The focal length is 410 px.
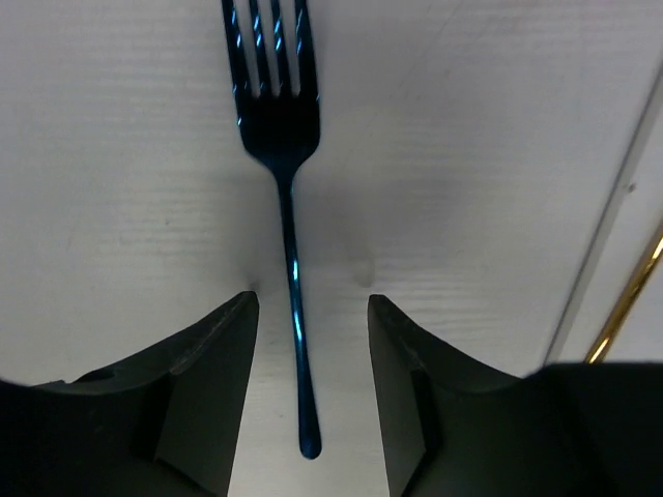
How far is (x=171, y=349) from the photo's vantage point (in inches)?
3.56

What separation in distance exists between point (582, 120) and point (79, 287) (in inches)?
6.95

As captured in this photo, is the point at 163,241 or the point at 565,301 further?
the point at 565,301

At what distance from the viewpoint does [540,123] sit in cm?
12.2

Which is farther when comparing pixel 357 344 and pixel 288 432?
pixel 288 432

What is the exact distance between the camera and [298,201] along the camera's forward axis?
13.1 cm

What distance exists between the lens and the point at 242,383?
127 mm

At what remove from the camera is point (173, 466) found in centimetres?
7.1

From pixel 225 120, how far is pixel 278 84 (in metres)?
0.019

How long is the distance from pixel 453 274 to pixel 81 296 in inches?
5.40

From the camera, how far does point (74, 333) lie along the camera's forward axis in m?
0.155

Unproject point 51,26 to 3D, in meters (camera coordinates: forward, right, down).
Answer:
(0.100, -0.069, -0.057)

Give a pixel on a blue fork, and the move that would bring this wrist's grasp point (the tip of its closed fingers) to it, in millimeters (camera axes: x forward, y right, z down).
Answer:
(292,291), offset (0, -7, -3)

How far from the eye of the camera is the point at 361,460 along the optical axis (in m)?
0.218

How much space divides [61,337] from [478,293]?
0.163 metres

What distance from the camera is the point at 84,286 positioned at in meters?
0.144

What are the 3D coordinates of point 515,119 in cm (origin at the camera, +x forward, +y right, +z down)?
(12.1, 5.7, -4.1)
